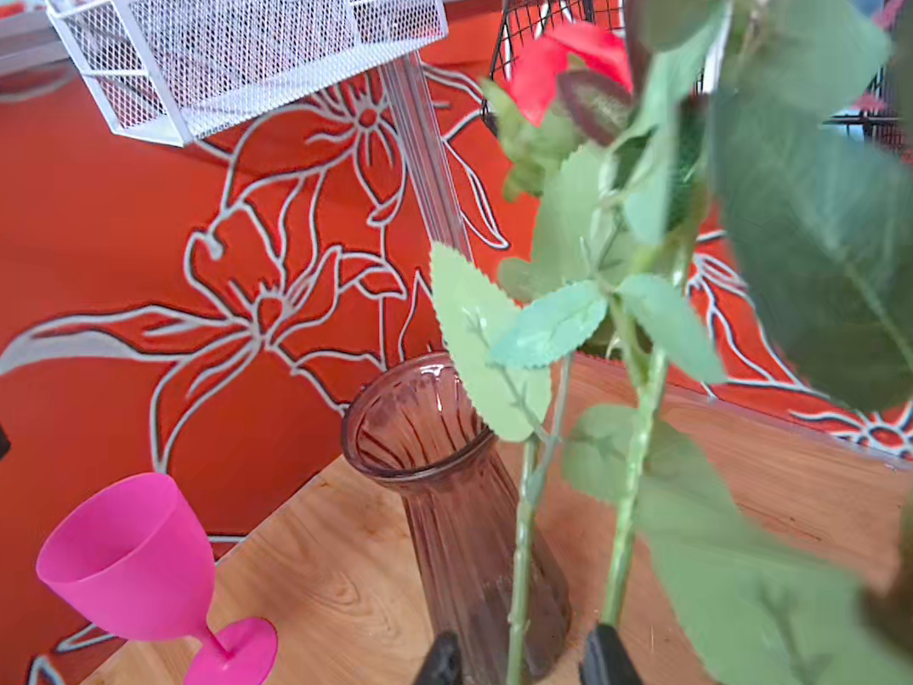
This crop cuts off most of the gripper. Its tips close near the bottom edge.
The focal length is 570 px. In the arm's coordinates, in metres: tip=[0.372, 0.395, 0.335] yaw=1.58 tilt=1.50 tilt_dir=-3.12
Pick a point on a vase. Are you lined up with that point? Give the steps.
Vase: pixel (416, 440)
Going straight down, the gripper lands: below the picture
Error right in the picture ≈ -0.095 m
Error up in the picture ≈ 0.217 m
Picture right, in the arm's axes = (cos(yaw), sin(yaw)) = (cos(1.58), sin(1.58)) = (-0.009, 1.000)
Picture up, in the arm's axes = (-sin(yaw), cos(yaw)) = (-1.000, -0.009)
Move = error right × picture right + error up × picture up = -0.095 × (-0.009, 1.000) + 0.217 × (-1.000, -0.009) = (-0.216, -0.097) m
Target = tip + move = (0.372, 0.395) + (-0.216, -0.097) = (0.156, 0.298) m
Distance to move = √((-0.216)² + (-0.097)²) = 0.237 m
Lined up (within 0.02 m)? 0.237 ≥ 0.02, so no
